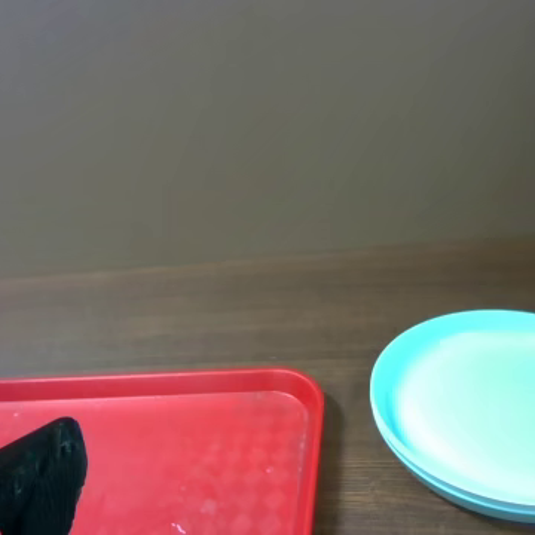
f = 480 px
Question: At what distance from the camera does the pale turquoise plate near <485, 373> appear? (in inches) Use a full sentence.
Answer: From the lens, the pale turquoise plate near <485, 373> is about 14.2 in away.

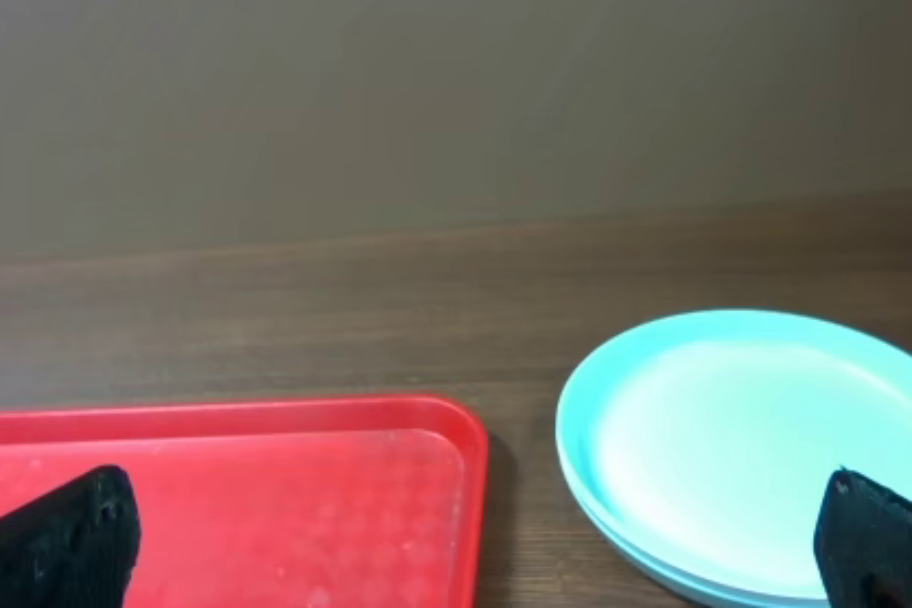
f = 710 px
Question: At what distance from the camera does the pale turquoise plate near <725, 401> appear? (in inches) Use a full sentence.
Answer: From the lens, the pale turquoise plate near <725, 401> is about 14.3 in away.

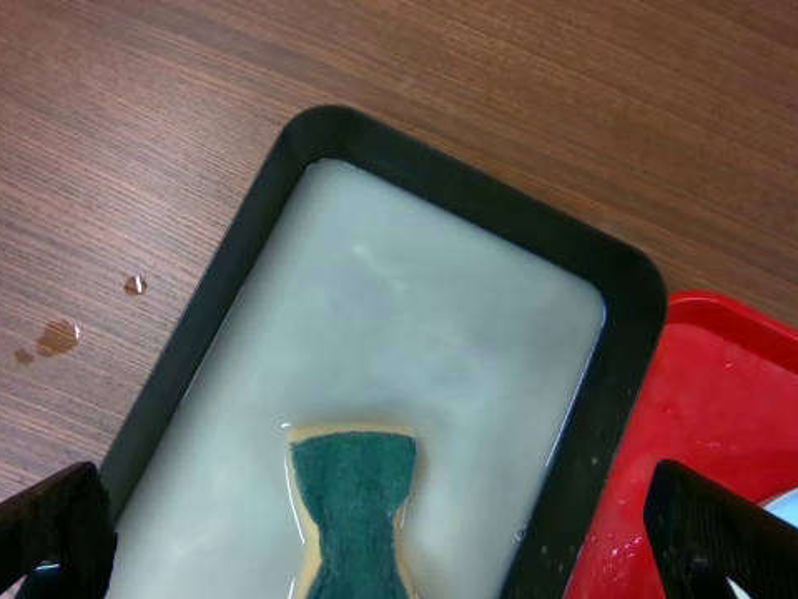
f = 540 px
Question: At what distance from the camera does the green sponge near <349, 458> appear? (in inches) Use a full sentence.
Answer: From the lens, the green sponge near <349, 458> is about 8.7 in away.

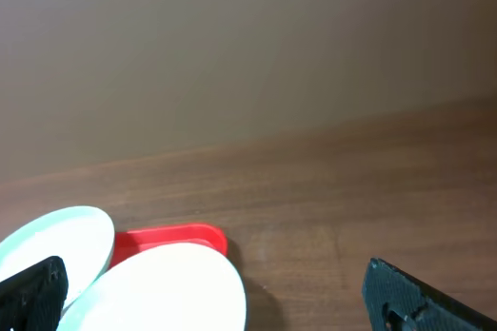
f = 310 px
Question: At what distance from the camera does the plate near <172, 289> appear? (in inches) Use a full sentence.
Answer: From the lens, the plate near <172, 289> is about 12.1 in away.

